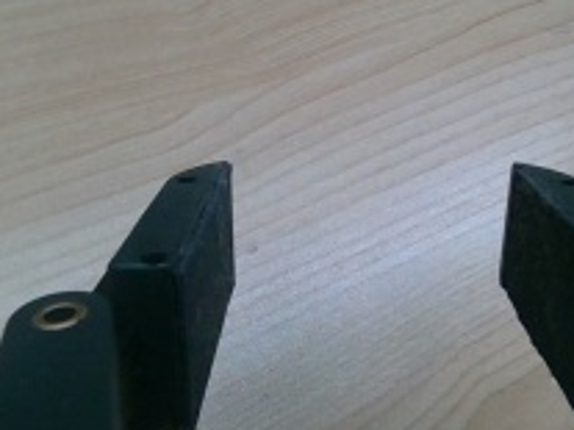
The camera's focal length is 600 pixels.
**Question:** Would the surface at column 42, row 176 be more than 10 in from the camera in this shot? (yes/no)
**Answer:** No.

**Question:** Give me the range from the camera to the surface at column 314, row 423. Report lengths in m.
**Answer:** Around 0.150 m.

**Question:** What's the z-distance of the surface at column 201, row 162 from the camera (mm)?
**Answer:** I'd estimate 191 mm.

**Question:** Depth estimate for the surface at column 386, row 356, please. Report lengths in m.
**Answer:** Looks like 0.158 m.

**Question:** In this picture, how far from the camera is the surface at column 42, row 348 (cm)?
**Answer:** It's 6.6 cm away.

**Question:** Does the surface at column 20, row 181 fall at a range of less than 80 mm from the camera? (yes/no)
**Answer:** No.

